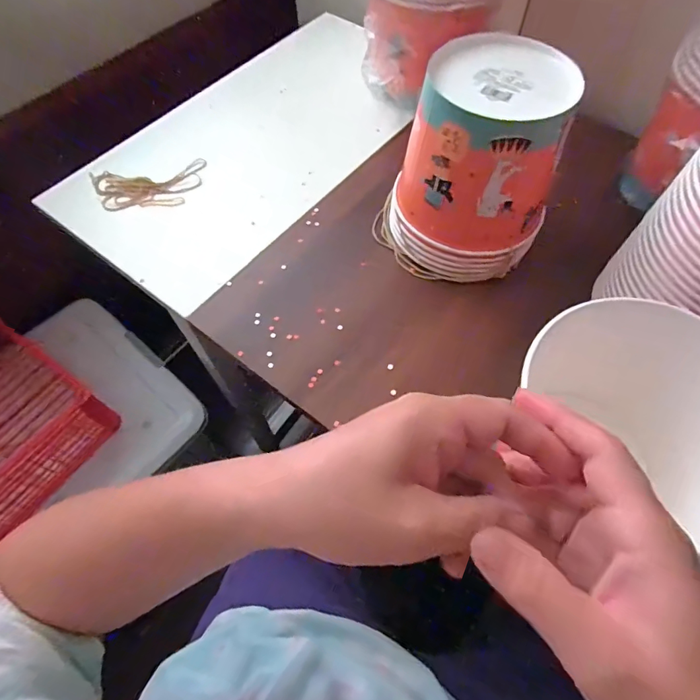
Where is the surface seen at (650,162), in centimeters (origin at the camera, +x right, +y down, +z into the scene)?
(36.9, -23.1, 54.1)

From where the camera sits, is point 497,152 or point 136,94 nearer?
point 497,152

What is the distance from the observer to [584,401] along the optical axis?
0.384 metres

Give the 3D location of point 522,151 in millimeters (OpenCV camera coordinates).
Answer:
(143, -165, 366)

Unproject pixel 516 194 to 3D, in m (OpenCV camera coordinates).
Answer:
(0.151, -0.141, 0.400)

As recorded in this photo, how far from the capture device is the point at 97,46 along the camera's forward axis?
804mm

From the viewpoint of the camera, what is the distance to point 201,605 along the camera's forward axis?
518mm

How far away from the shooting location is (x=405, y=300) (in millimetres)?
479

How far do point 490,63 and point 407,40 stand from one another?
185 millimetres

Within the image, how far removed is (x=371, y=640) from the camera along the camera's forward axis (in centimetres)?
46.2

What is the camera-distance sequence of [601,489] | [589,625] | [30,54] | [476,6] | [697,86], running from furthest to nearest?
[30,54]
[476,6]
[697,86]
[601,489]
[589,625]

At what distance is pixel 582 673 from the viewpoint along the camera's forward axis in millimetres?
152

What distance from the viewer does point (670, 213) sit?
386mm

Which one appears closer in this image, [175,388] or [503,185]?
[503,185]

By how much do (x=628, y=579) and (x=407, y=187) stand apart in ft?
1.294

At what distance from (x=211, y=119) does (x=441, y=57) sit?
1.251ft

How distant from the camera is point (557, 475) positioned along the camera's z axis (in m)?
0.194

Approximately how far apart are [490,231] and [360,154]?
0.251 metres

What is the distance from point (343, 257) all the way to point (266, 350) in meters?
0.142

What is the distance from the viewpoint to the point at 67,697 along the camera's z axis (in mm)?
215

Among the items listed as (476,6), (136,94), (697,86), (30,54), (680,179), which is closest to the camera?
(680,179)

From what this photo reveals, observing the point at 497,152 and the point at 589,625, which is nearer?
the point at 589,625

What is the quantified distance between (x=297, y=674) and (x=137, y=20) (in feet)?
3.510
